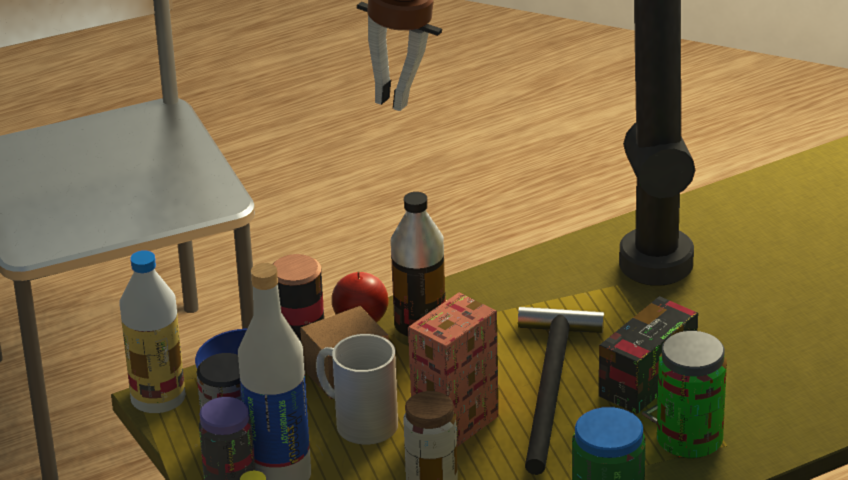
shallower of the bottle at (x=274, y=384) and pixel (x=121, y=373): bottle at (x=274, y=384)
distance from camera to pixel (x=629, y=243) (feet): 11
pixel (x=142, y=278) z distance from camera (feet): 10
lens-to-mug at (x=362, y=387) distance (feet): 10
depth to the jar at (x=226, y=439) (feet): 10
the hammer at (x=552, y=371) depth value (feet): 11
